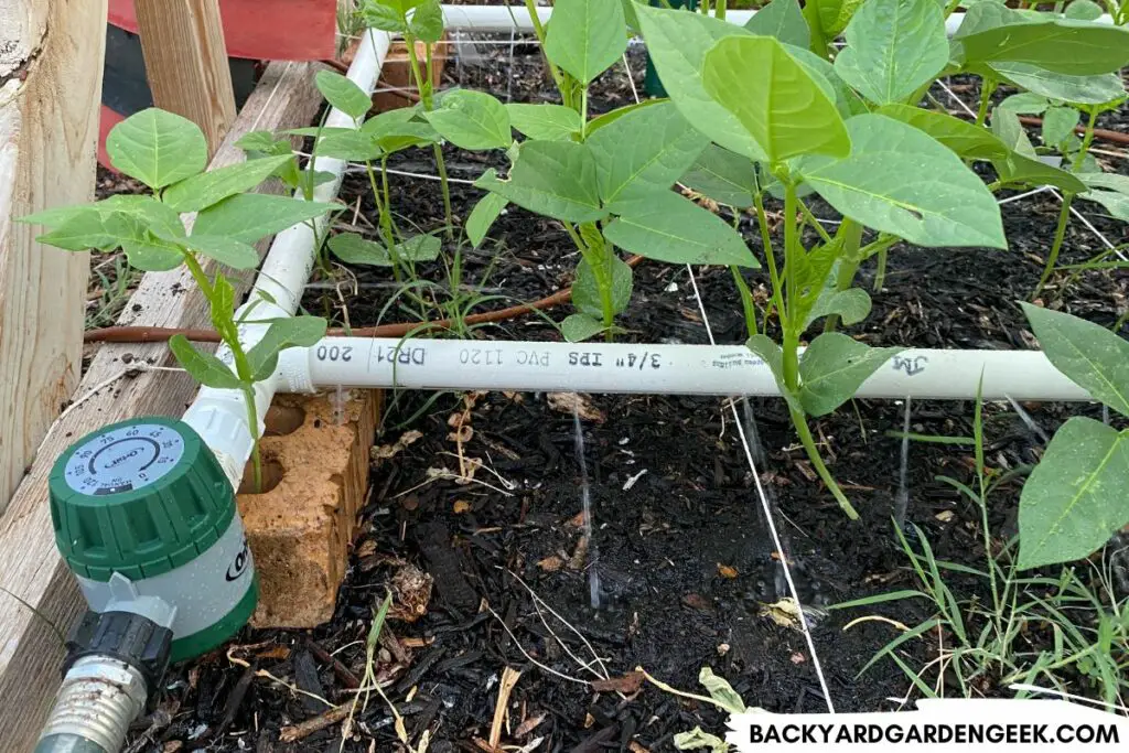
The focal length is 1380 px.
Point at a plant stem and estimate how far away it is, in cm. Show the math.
Pixel: (792, 345)
Edge pixels: (785, 183), (852, 518)
Apparent size = sqrt((852 - 785)**2 + (518 - 183)**2) = 342 px
True size ~ 16.9 cm
Depth = focal length * true size / apparent size = 1380 * 16.9 / 342 = 68.2 cm
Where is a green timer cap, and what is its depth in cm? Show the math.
Pixel: (138, 499)
Edge pixels: (52, 522), (226, 476)
Apparent size = sqrt((226 - 52)**2 + (522 - 476)**2) = 180 px
True size ~ 7.9 cm
Depth = focal length * true size / apparent size = 1380 * 7.9 / 180 = 60.6 cm
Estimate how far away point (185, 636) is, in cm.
64.3
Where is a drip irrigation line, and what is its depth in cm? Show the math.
Pixel: (340, 333)
Edge pixels: (83, 337), (638, 261)
Apparent size = sqrt((638 - 83)**2 + (337 - 261)**2) = 560 px
True size ~ 32.8 cm
Depth = focal length * true size / apparent size = 1380 * 32.8 / 560 = 80.8 cm
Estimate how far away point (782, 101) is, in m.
0.51
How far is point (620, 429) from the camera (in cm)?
81.2
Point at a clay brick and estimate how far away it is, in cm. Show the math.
Pixel: (309, 504)
Edge pixels: (283, 625), (329, 395)
Apparent size = sqrt((329 - 283)**2 + (625 - 395)**2) = 235 px
True size ~ 12.2 cm
Depth = focal length * true size / apparent size = 1380 * 12.2 / 235 = 71.6 cm
